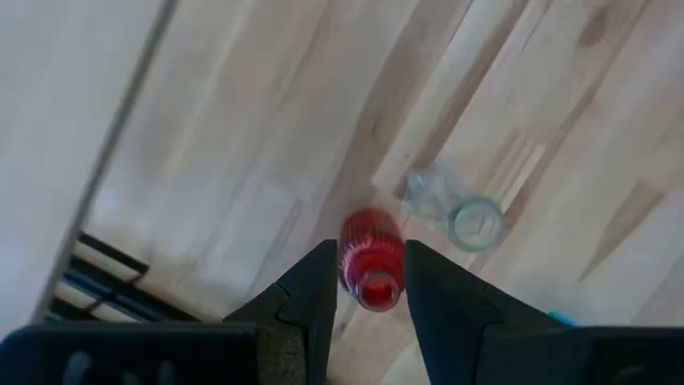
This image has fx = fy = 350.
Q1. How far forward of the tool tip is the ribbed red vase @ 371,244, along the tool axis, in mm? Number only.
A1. 129

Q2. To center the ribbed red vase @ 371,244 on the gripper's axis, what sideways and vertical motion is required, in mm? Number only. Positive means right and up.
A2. [9, -64]

